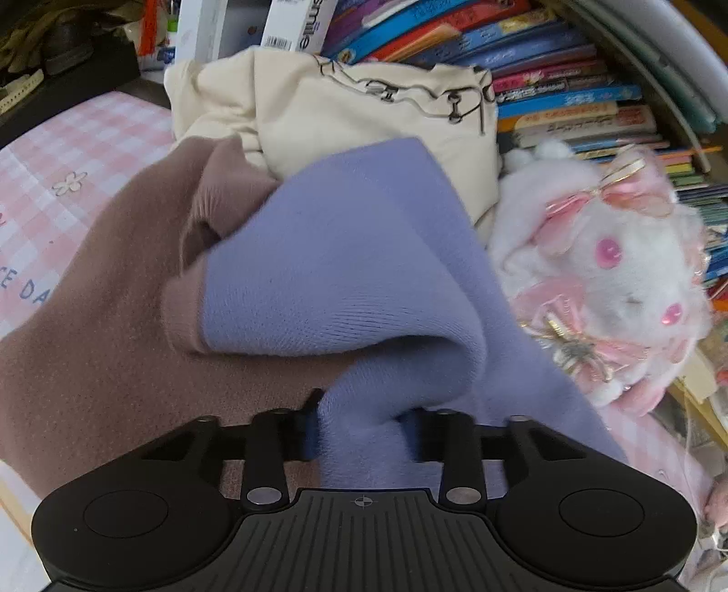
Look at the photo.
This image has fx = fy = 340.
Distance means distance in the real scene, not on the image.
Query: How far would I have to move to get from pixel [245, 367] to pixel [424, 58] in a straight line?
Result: approx 0.294 meters
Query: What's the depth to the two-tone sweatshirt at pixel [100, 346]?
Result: The two-tone sweatshirt at pixel [100, 346] sits about 0.120 meters away.
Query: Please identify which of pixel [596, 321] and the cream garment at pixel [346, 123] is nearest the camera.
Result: Pixel [596, 321].
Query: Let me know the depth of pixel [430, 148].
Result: Roughly 0.231 meters.
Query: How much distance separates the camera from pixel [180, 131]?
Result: It's 0.242 meters away.
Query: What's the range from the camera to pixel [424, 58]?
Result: Pixel [424, 58] sits about 0.242 meters away.
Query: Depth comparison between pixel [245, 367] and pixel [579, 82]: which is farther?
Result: Pixel [579, 82].
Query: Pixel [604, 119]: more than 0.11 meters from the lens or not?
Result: yes
